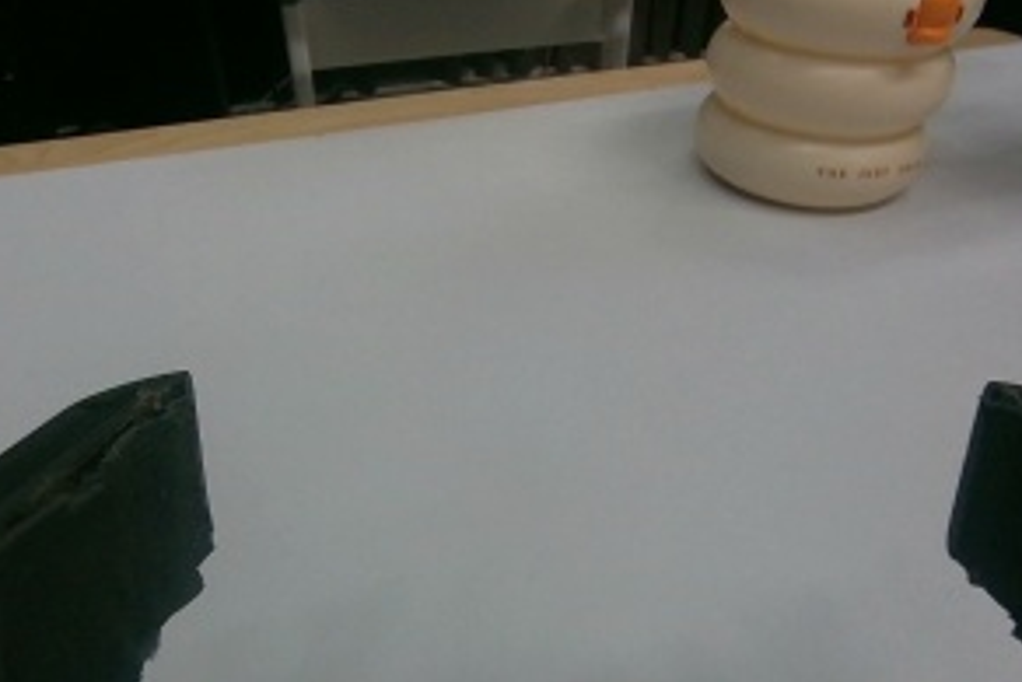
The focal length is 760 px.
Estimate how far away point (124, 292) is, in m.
0.277
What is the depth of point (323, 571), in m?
0.185
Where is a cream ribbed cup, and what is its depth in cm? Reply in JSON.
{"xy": [824, 82], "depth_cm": 29.7}
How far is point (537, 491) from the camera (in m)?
0.205
